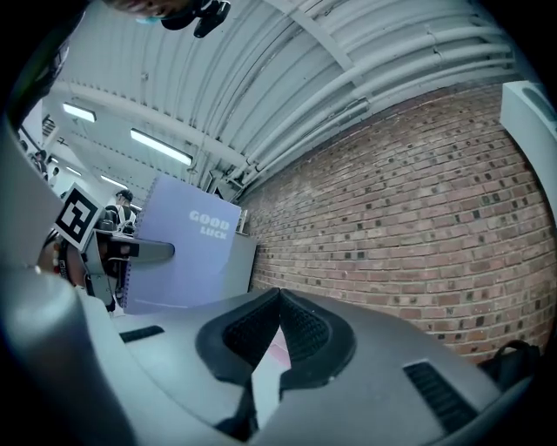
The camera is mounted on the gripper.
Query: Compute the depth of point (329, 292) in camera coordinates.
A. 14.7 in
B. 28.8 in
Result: B
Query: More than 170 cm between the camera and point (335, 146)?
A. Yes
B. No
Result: B
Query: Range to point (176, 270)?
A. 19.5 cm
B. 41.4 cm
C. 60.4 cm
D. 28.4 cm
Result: A
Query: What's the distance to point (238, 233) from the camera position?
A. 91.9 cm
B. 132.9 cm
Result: B
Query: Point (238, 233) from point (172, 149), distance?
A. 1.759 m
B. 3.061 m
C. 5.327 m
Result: A
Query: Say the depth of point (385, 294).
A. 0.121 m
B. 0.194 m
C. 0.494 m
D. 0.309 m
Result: C
